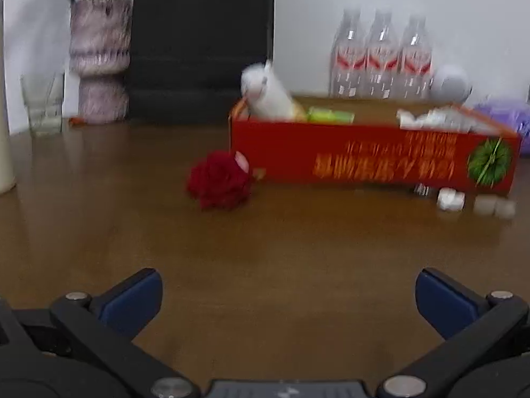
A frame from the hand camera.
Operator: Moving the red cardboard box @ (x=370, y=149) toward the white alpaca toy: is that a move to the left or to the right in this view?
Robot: Left.
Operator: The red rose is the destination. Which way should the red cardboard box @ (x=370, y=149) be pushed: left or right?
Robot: Left.
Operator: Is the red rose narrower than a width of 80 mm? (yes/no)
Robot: Yes.
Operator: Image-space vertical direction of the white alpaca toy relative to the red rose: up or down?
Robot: Up.
